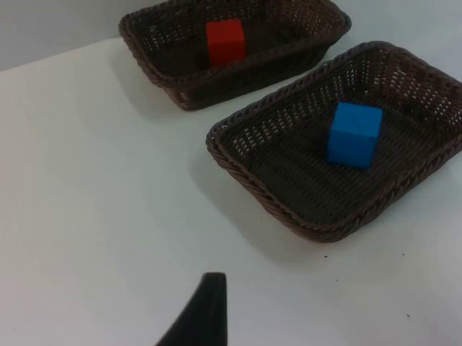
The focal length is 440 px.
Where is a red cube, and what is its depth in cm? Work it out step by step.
Position in the image: (225, 35)
Edges: (208, 44), (244, 40)
Apparent span = √((244 - 208)² + (44 - 40)²) = 36 px
Real span ≈ 4.9 cm
Depth = focal length × real span / apparent span = 440 × 4.9 / 36 = 59.9 cm
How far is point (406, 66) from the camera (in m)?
0.56
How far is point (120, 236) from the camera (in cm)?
48.0
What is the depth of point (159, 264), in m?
0.46
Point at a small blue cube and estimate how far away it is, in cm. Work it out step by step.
Position in the image: (355, 129)
Edges: (348, 165), (360, 105)
Apparent span = √((360 - 348)² + (165 - 105)²) = 61 px
Real span ≈ 6.9 cm
Depth = focal length × real span / apparent span = 440 × 6.9 / 61 = 49.8 cm
